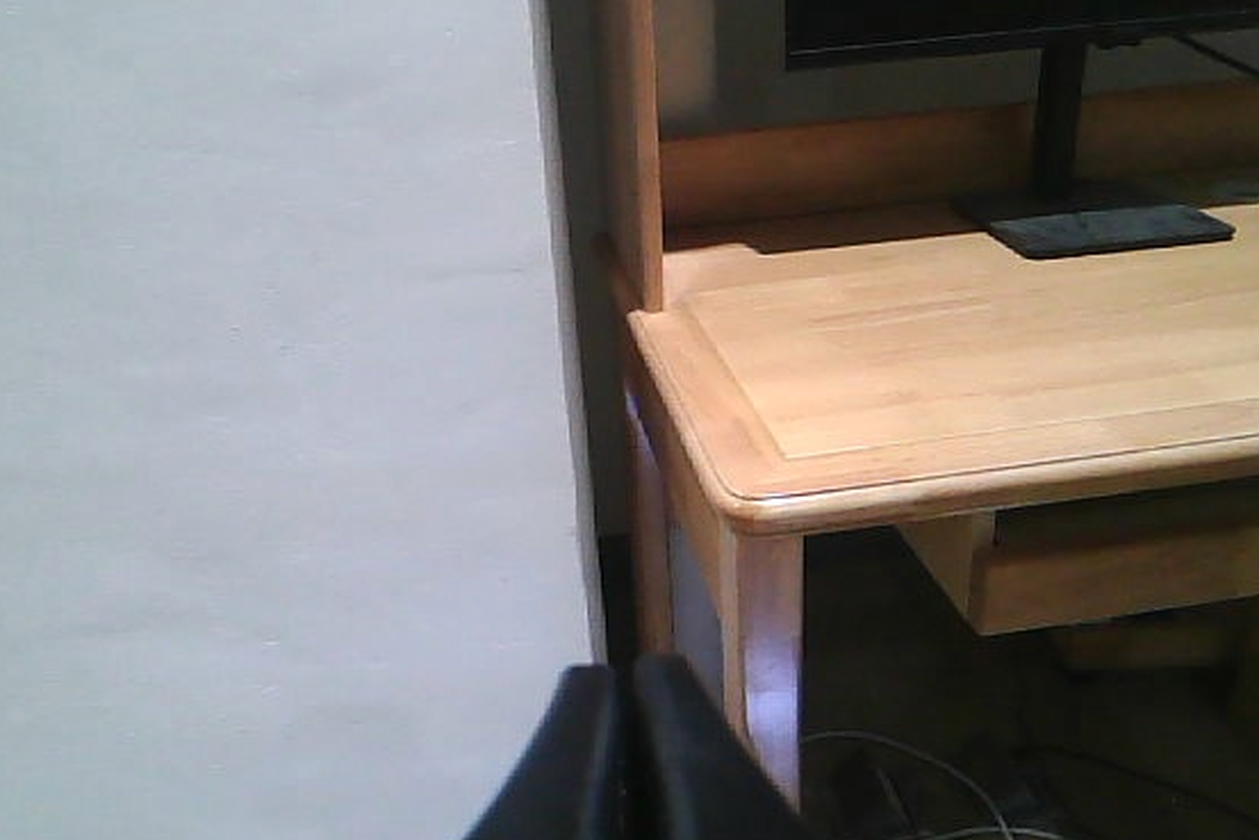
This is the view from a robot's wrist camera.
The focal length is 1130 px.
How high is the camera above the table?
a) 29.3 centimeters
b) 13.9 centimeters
a)
